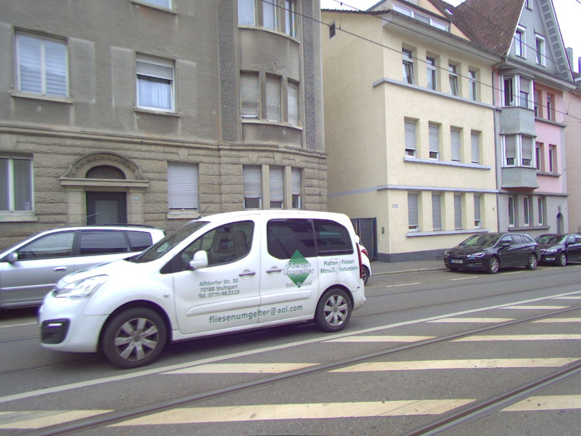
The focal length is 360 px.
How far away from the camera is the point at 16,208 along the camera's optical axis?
9.73m

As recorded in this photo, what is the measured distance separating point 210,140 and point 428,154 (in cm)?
1215

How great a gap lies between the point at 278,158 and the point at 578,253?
15156mm

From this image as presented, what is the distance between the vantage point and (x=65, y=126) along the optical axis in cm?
1005

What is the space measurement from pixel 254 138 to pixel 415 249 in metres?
9.01

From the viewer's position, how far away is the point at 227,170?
488 inches

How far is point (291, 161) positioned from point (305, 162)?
0.75 metres

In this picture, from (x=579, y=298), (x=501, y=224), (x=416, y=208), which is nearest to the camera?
(x=579, y=298)

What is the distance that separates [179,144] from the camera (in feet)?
38.5

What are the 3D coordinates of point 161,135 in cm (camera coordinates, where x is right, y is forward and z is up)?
(-410, 1139, 251)

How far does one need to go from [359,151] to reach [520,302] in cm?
1110

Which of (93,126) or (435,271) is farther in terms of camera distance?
(435,271)

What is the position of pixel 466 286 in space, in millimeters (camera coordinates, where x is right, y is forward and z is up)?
(4611, 9380, -1734)

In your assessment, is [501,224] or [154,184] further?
[501,224]

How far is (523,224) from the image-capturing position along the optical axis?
21886mm

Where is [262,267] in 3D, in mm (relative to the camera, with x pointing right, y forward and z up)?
(-371, 4687, -630)

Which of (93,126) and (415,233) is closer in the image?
(93,126)

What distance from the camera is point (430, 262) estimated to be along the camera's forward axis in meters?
15.5

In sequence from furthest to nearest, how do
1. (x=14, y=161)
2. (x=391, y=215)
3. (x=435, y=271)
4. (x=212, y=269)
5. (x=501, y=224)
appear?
(x=501, y=224)
(x=391, y=215)
(x=435, y=271)
(x=14, y=161)
(x=212, y=269)

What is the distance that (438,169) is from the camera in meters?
17.7

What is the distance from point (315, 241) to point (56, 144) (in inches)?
345

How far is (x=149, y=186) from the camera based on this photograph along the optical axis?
1122 centimetres

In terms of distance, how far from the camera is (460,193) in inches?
743
